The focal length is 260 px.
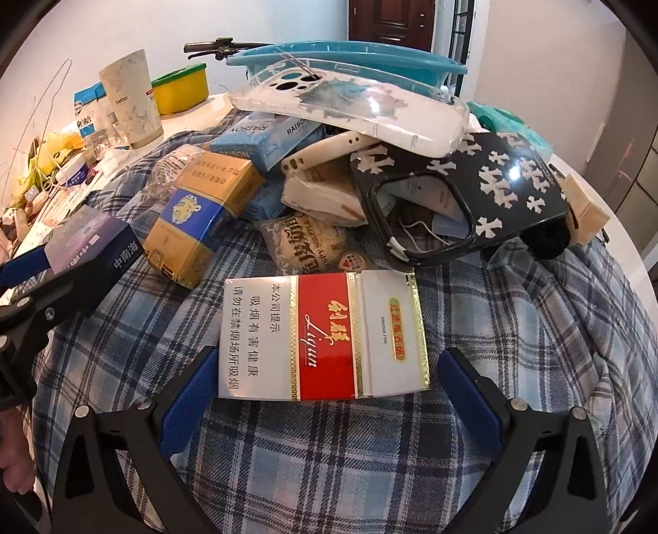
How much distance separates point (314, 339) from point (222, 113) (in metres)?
0.402

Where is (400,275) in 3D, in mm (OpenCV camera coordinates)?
(30, 3, 107)

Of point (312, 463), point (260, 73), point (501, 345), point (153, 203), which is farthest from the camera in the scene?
point (153, 203)

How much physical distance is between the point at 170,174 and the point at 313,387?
176 millimetres

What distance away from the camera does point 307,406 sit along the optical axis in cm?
10.3

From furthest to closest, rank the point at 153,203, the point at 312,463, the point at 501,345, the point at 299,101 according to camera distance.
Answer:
the point at 153,203 → the point at 299,101 → the point at 501,345 → the point at 312,463

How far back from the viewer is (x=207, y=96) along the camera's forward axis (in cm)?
40.6

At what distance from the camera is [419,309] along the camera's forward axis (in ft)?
0.331

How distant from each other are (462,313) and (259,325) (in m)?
0.105

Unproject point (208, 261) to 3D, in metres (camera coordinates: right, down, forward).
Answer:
(-0.072, -0.004, 0.141)

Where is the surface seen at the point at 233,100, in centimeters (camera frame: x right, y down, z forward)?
(-6.4, -11.3, 13.8)

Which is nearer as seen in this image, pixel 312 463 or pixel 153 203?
pixel 312 463

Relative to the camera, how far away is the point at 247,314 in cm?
10.3

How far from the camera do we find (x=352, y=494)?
0.253ft

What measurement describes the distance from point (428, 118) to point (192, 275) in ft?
0.525

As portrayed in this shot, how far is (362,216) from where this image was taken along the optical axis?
12.9 cm

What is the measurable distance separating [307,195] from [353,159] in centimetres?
3.2

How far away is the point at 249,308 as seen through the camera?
10.4 cm

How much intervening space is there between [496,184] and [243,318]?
143mm

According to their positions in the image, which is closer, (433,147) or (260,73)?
(433,147)

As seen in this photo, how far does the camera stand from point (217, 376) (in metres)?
0.095

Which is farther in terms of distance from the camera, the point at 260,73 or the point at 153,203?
the point at 153,203

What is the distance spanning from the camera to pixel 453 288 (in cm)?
13.6
